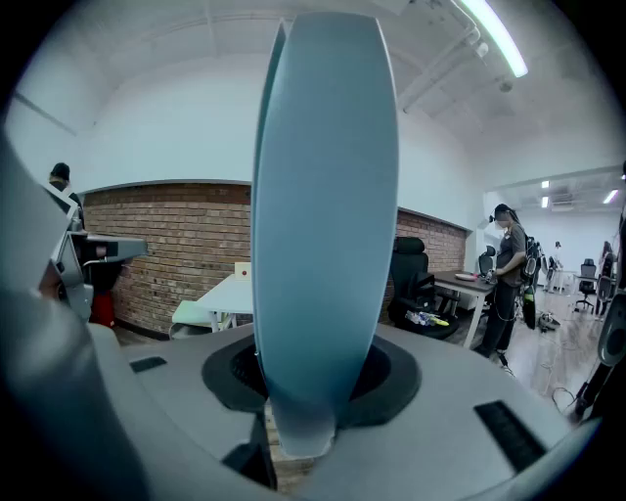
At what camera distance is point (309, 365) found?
6.1 cm

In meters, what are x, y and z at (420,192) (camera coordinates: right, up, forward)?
(1.170, 0.609, 1.370)

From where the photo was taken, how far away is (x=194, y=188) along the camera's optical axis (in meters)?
0.951

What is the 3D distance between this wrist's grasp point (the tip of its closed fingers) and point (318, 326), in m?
0.053

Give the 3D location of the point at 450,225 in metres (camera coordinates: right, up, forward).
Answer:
(2.051, 0.330, 1.744)

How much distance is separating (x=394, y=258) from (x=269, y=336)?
4.886ft

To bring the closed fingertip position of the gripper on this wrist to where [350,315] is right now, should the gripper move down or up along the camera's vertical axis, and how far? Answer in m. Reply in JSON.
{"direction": "up", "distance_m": 0.024}

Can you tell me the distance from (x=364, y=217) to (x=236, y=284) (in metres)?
0.905

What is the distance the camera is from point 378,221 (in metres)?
0.054

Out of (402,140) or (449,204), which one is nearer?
(402,140)

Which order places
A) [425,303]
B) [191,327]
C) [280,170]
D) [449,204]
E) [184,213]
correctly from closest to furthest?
[280,170] < [191,327] < [184,213] < [425,303] < [449,204]

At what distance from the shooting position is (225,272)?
1.047m

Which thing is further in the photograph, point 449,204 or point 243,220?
point 449,204

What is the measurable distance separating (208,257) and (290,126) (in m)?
1.263

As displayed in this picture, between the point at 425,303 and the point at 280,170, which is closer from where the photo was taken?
the point at 280,170

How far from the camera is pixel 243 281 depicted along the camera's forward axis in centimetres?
86.1

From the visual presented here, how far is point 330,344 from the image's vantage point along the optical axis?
0.060 m

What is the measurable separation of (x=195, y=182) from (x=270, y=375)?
1.339 meters

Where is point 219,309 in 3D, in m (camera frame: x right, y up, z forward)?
(-0.354, -0.233, 0.476)

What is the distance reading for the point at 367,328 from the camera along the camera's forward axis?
61 millimetres

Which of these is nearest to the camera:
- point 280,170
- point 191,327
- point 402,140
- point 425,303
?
point 280,170

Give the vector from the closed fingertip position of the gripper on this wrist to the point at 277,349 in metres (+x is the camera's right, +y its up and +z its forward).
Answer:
(-0.010, 0.006, -0.048)

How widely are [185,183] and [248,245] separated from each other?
2.499ft

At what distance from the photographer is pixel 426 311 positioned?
3.742 ft

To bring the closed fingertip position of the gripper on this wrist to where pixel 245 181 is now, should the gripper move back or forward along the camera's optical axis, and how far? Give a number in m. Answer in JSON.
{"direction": "forward", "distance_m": 0.835}

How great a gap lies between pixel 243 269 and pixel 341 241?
95.2cm

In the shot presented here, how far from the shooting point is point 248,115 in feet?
2.921
